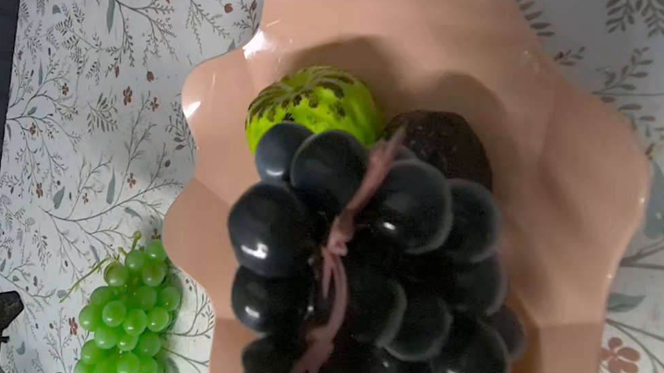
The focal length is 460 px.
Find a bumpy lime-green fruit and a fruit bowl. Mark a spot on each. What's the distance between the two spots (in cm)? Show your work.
Bumpy lime-green fruit: at (319, 97), depth ~ 22.9 cm
Fruit bowl: at (424, 29), depth ~ 23.2 cm
Gap in the image plane ~ 6.3 cm
Depth gap = 23.2 - 22.9 = 0.3 cm
Total distance = sqrt(gap in the image plane**2 + depth gap**2) = sqrt(6.3**2 + 0.3**2) = 6.3 cm
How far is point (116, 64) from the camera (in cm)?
47.2
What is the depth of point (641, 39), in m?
0.21
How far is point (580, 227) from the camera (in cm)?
17.9
